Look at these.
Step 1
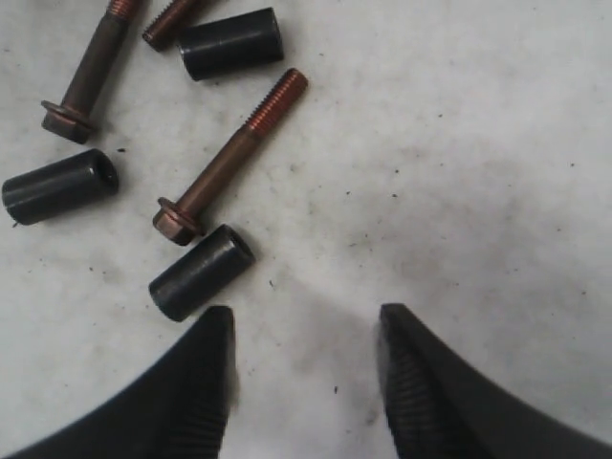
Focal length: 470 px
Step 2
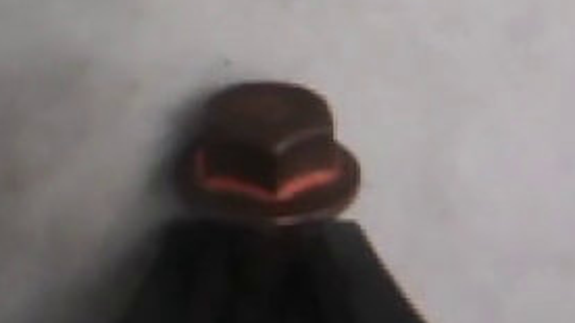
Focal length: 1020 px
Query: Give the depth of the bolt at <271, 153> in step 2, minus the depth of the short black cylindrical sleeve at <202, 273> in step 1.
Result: -0.05 metres
